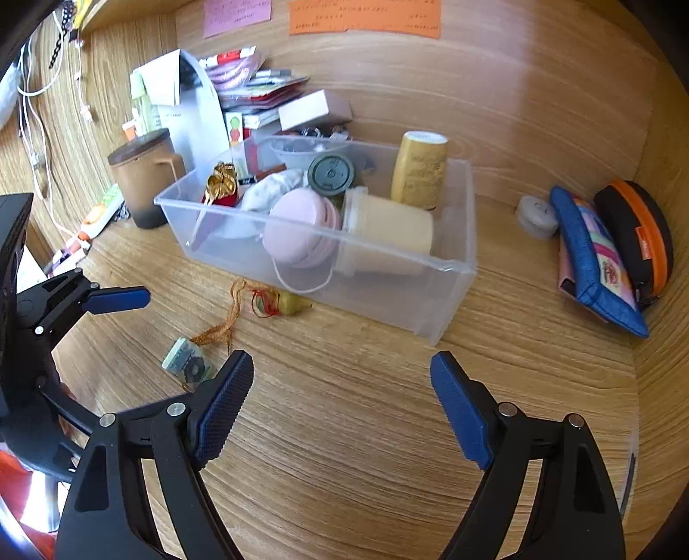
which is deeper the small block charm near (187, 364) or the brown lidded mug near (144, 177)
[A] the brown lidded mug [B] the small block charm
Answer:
A
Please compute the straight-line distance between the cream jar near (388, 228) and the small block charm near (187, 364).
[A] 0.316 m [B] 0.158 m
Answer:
B
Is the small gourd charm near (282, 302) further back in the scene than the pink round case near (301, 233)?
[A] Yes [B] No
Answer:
A
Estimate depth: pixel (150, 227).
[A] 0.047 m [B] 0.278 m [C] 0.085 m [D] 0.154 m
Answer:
B
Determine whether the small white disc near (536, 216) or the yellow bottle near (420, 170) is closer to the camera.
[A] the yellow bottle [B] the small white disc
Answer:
A
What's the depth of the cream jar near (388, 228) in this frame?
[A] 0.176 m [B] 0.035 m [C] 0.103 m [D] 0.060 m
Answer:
A
